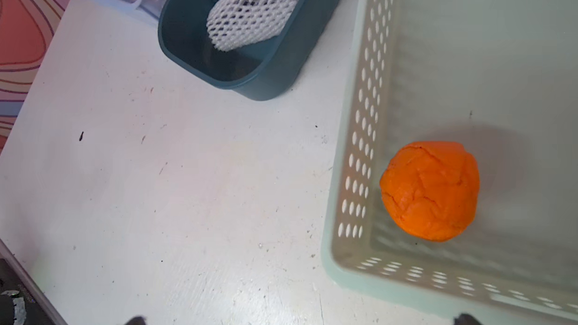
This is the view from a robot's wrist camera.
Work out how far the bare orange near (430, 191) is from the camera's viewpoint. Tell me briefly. The depth of the bare orange near (430, 191) is 201 millimetres.
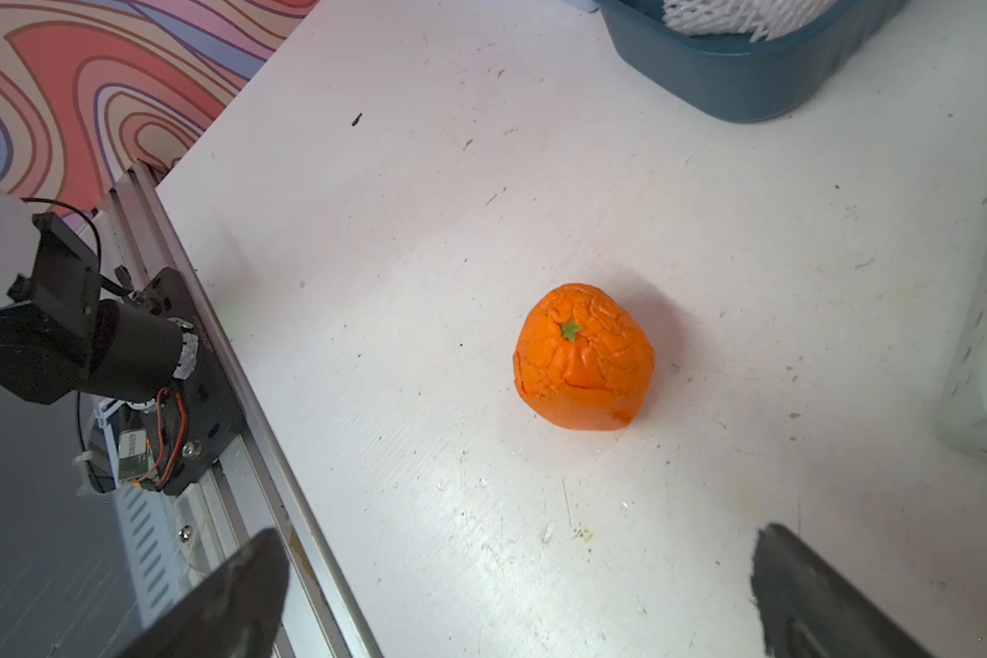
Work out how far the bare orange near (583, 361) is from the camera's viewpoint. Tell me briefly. The depth of the bare orange near (583, 361) is 206 millimetres.
